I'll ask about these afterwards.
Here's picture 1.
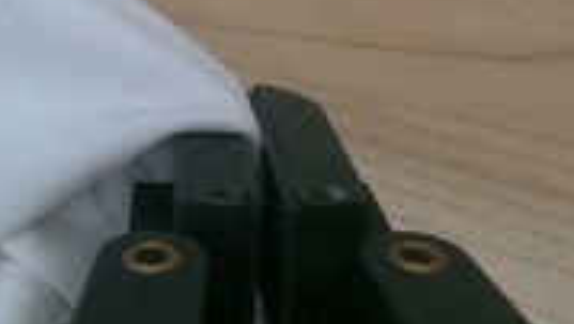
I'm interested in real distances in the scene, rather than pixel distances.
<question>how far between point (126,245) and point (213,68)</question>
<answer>Roughly 1.3 in.</answer>
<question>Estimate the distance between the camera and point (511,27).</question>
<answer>That's 5.4 in.</answer>
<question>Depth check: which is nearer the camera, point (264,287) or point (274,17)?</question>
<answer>Looks like point (264,287).</answer>
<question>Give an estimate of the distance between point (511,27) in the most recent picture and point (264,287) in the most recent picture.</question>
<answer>Best guess: 3.1 in.</answer>
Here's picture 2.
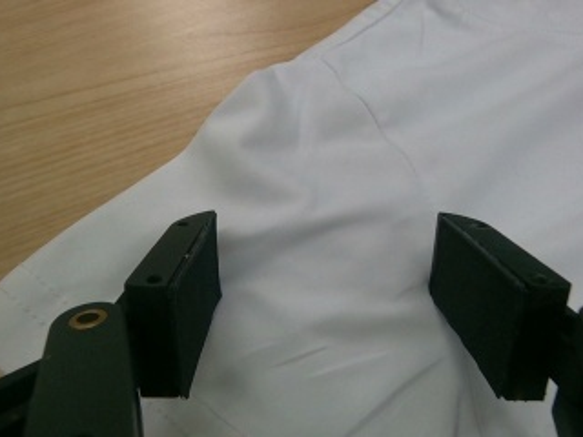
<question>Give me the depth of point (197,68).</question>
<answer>5.7 in from the camera.</answer>
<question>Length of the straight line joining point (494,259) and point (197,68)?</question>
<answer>~4.8 in</answer>
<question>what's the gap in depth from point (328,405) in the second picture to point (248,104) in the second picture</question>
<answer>2.0 in behind.</answer>
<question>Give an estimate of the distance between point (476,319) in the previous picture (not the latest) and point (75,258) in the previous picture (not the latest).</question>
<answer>2.0 in</answer>
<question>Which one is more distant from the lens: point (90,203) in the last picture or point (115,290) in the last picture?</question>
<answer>Point (90,203) in the last picture, it's more distant.</answer>
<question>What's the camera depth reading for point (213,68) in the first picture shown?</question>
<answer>Depth: 3.8 in.</answer>
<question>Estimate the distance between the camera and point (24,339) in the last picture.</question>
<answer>Roughly 3.4 in.</answer>
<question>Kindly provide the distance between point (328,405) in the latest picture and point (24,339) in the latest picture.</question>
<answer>Straight line: 2.7 in.</answer>
